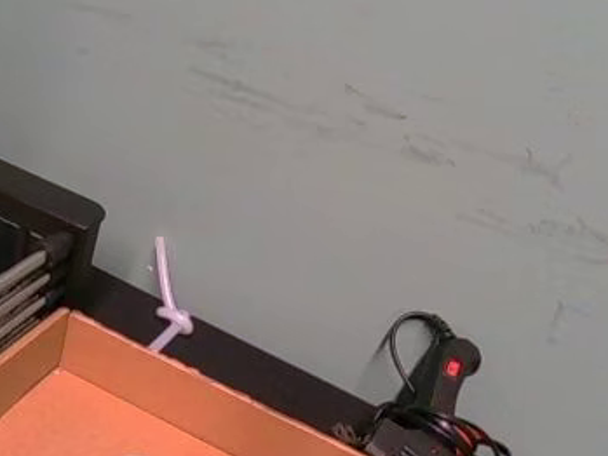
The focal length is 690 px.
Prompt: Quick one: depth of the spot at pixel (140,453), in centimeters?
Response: 34.8 centimetres

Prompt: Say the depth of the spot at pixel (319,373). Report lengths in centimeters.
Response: 47.2 centimetres

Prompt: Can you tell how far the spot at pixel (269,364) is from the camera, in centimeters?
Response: 45.5 centimetres

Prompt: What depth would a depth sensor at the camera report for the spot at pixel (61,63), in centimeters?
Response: 45.0 centimetres

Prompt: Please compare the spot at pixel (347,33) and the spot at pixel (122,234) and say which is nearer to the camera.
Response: the spot at pixel (347,33)

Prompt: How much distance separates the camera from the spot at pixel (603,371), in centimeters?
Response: 41.3 centimetres

